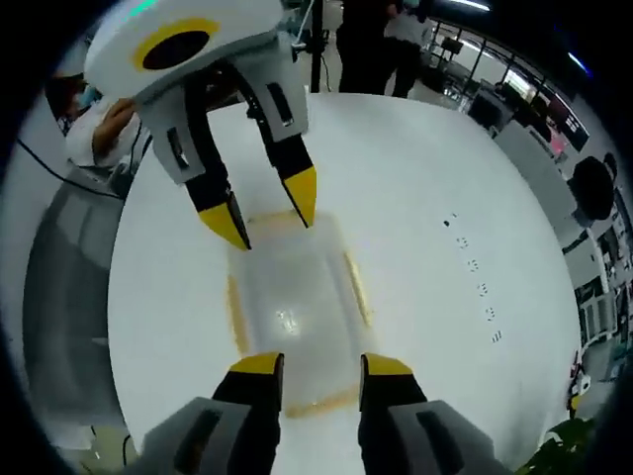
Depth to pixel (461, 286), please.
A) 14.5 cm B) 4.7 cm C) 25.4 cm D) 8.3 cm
C

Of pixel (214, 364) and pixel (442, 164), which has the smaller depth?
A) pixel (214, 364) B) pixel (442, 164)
A

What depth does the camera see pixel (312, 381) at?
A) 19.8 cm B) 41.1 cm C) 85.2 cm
A

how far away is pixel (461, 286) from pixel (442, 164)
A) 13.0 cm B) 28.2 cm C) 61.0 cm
B

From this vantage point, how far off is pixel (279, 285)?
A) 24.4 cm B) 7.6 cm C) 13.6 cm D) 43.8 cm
A

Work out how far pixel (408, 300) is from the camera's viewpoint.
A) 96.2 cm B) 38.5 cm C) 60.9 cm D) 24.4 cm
D

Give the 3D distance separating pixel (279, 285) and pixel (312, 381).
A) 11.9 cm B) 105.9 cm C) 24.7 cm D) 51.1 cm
A

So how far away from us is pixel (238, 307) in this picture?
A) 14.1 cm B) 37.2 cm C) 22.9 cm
C

